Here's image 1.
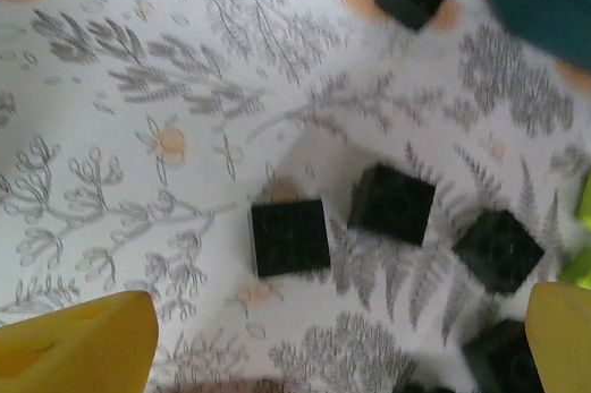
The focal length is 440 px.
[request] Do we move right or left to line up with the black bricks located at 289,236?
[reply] Left.
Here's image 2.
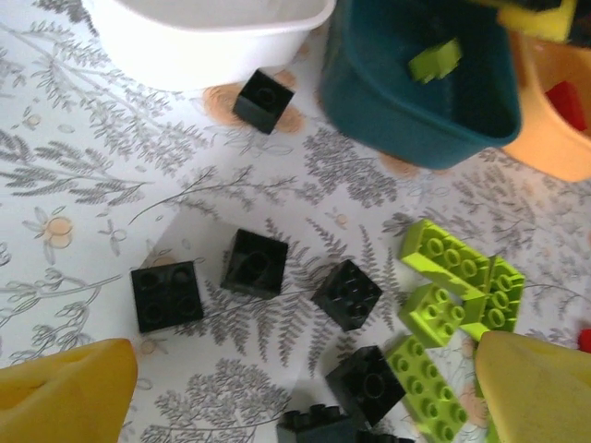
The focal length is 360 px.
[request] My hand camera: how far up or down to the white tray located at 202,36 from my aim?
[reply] Up 78 millimeters.
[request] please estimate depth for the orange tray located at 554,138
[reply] 325 millimeters.
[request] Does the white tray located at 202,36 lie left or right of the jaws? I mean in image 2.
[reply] Left.
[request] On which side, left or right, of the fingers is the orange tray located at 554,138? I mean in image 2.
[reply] Right.
